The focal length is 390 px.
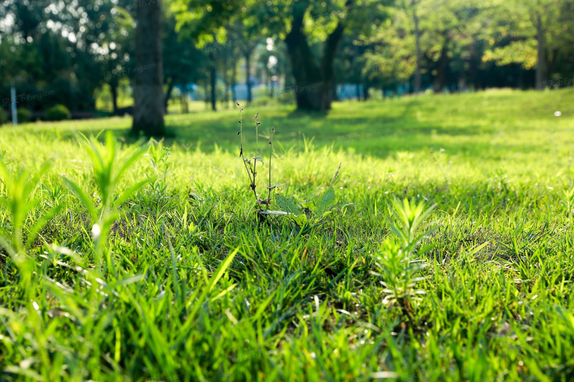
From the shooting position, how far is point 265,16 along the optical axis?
47.5ft

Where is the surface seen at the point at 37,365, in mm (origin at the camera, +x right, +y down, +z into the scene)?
(-801, 560, 1260)

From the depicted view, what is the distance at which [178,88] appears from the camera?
48.5m

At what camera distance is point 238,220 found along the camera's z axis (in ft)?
8.02

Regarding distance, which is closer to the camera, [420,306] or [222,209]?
[420,306]

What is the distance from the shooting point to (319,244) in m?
2.08

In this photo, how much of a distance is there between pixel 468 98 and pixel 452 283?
65.6ft

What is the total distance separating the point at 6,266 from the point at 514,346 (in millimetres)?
2124

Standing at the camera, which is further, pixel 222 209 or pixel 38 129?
pixel 38 129

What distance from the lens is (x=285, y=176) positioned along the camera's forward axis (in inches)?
149

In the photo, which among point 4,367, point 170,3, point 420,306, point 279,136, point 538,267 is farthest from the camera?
point 170,3

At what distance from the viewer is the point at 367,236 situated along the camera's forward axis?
2.34 metres

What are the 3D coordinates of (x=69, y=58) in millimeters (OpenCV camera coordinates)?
(-19088, -11622, 34500)

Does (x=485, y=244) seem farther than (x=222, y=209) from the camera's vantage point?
No

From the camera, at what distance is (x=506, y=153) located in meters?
6.25

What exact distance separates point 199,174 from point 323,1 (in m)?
13.7

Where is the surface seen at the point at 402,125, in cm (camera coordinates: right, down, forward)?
(362, -208, 1236)

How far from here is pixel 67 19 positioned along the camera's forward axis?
3609cm

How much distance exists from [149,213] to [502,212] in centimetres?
247

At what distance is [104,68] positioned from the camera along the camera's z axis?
36.5 metres

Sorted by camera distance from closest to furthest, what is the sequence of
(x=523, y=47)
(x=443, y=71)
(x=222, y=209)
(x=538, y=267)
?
1. (x=538, y=267)
2. (x=222, y=209)
3. (x=523, y=47)
4. (x=443, y=71)

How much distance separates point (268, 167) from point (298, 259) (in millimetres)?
2422

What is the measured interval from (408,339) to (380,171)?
2.82 m
